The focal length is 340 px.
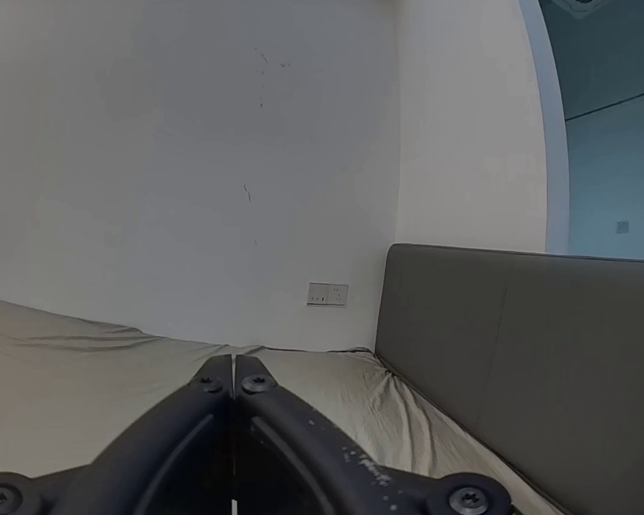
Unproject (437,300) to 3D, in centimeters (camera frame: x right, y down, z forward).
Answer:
(38.5, 14.7, 109.8)

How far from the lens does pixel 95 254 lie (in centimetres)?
120.9

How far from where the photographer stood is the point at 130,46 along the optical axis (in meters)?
1.153

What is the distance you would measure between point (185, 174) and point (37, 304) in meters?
0.927

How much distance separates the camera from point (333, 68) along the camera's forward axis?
1.423 metres

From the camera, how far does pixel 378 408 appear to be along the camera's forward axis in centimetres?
100.4

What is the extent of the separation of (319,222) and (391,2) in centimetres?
128.3

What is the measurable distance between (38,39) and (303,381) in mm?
1991

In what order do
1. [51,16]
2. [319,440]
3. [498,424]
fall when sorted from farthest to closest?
1. [51,16]
2. [498,424]
3. [319,440]

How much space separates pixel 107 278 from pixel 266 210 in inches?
29.53

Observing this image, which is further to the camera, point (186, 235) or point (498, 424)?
point (186, 235)

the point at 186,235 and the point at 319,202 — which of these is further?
the point at 319,202

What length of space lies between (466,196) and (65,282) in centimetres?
162.8

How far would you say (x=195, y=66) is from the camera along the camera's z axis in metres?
1.252

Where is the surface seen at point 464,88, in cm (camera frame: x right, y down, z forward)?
(53.7, -56.5, 105.3)

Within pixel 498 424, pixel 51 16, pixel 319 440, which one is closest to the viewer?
pixel 319 440

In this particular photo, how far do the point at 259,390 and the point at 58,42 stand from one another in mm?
1870

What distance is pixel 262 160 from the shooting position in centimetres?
136.9

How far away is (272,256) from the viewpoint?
55.68 inches

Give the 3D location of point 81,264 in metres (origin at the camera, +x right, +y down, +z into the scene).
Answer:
(-1.014, 0.061, 1.194)

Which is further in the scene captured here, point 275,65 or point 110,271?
point 275,65

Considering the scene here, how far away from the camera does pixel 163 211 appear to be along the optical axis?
50.19 inches

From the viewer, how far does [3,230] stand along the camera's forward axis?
106.4 cm
